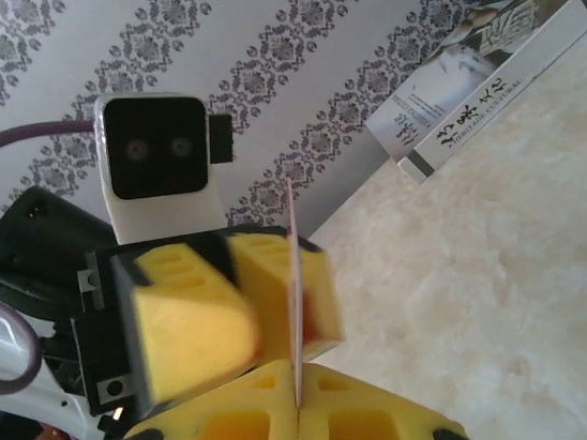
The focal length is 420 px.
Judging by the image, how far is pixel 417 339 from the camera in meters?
0.364

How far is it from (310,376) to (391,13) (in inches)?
23.50

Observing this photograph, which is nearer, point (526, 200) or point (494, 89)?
point (526, 200)

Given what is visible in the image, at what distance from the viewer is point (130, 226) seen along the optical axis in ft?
0.578

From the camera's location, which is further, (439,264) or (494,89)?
(494,89)

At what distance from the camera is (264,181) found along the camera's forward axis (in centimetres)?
65.9

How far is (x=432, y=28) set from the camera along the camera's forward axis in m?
0.588

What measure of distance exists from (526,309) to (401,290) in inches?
5.13

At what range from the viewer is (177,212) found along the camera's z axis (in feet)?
0.607

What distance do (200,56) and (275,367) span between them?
558mm

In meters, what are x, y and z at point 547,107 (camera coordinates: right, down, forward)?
(0.249, -0.110, 0.410)

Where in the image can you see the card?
(294, 254)

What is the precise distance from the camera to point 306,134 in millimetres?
634

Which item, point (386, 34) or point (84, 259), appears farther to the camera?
point (386, 34)

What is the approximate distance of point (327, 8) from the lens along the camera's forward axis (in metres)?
0.562

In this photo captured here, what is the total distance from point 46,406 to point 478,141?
500mm

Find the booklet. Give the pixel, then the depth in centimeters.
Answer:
(486,61), 47.0 centimeters

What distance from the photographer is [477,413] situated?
285 mm

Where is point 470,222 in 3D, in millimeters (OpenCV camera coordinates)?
(169, 2, 400)
